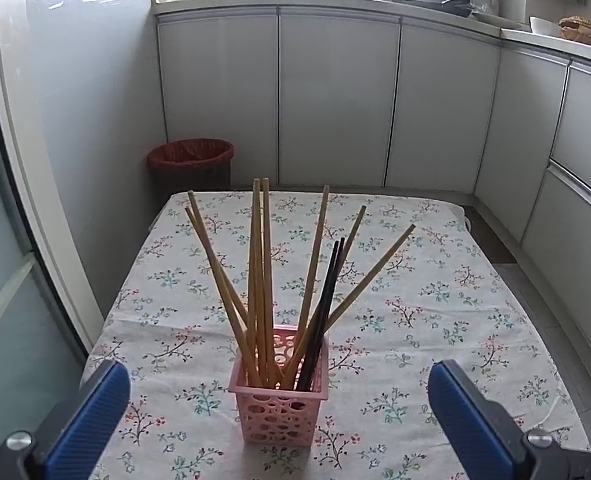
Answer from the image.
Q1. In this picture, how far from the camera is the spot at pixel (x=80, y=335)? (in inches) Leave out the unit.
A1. 16.3

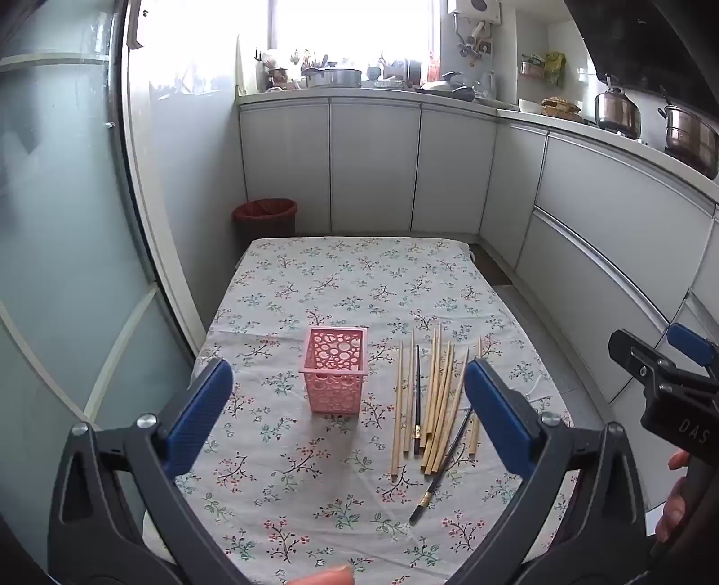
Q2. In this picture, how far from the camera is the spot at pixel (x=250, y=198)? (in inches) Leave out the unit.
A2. 47.2

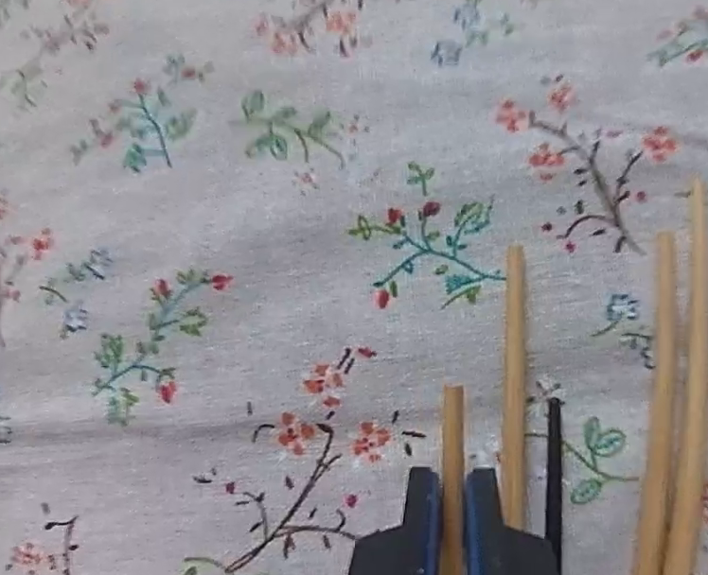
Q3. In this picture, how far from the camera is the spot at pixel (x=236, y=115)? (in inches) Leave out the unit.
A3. 7.1

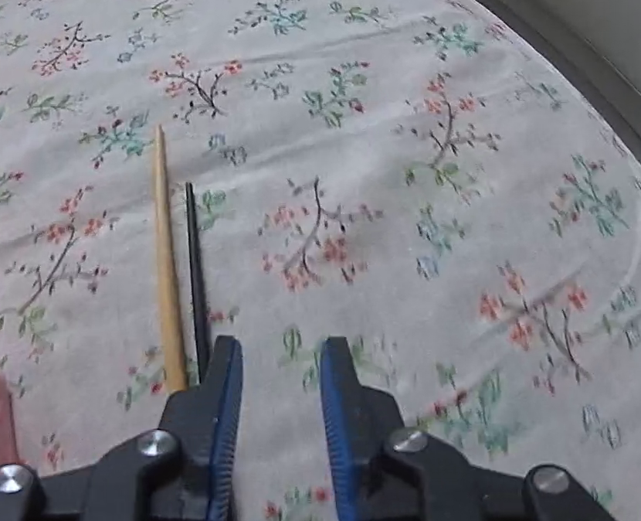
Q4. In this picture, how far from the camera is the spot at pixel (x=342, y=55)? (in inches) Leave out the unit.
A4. 10.0

